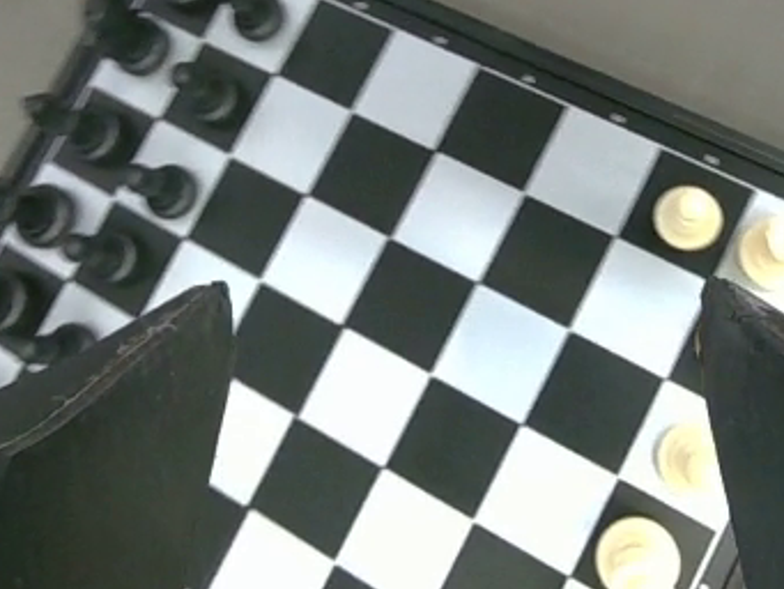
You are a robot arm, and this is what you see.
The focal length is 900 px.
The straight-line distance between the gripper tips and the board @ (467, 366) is sixteen centimetres.
